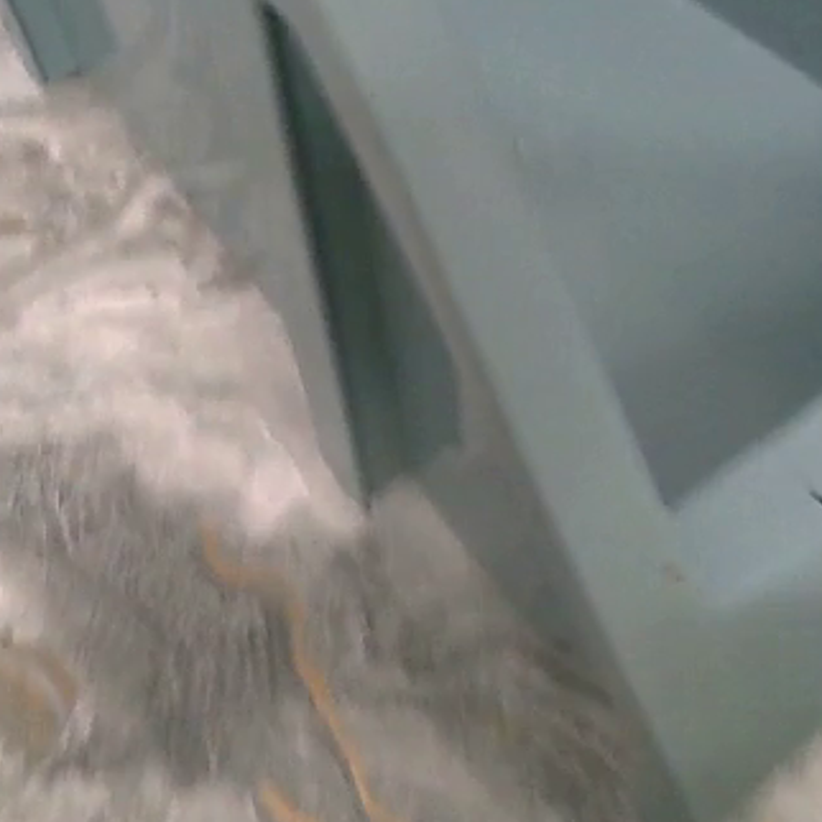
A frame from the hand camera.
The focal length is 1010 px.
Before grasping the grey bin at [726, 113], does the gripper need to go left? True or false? False
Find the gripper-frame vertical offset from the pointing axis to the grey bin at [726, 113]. Up 0.8 inches
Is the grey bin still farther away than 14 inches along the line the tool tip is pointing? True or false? False
